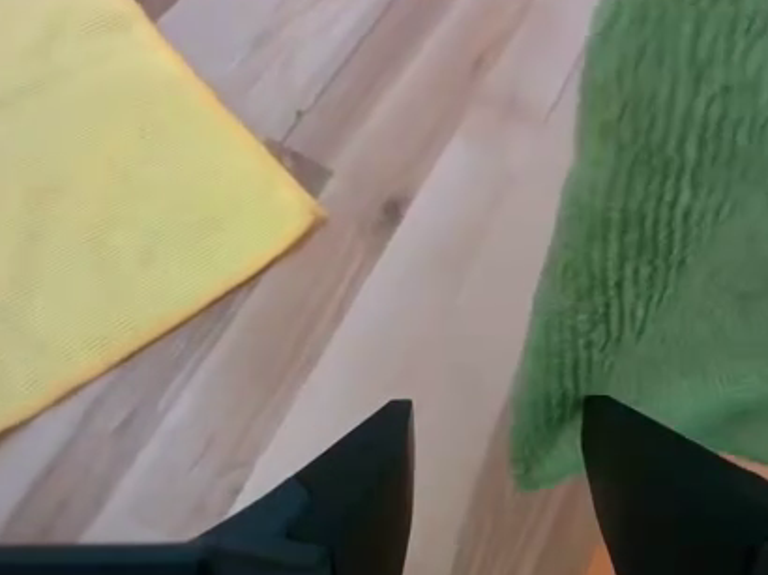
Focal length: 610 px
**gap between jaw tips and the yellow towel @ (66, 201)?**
Roughly 26.4 cm.

